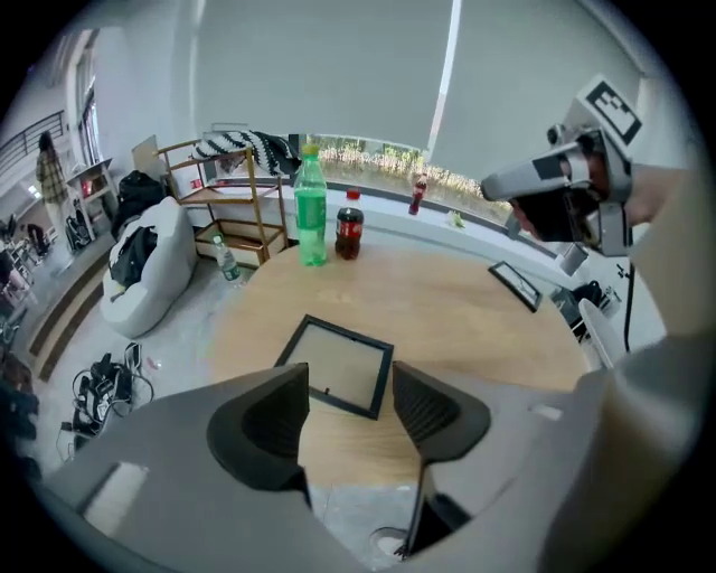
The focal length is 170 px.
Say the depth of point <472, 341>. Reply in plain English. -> The depth of point <472, 341> is 0.287 m.
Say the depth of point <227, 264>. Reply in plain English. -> The depth of point <227, 264> is 0.752 m.
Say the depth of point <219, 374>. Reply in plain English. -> The depth of point <219, 374> is 0.195 m.
